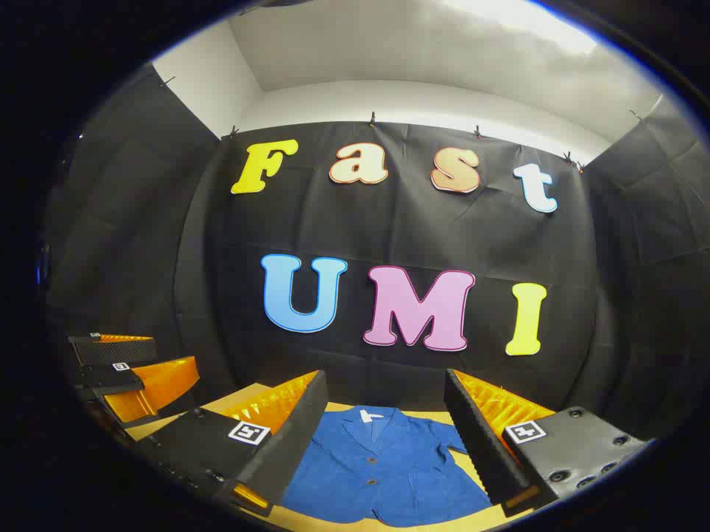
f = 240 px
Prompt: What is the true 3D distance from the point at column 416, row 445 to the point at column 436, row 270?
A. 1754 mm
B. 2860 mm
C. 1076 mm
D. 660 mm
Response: D

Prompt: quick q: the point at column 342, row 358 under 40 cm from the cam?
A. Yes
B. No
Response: B

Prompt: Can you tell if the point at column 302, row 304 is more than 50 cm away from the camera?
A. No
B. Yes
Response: B

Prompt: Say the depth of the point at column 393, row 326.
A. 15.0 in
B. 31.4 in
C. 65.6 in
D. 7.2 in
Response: B

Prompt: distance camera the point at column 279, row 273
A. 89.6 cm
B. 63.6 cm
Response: A

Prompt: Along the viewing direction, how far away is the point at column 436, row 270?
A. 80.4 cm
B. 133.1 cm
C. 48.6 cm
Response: A

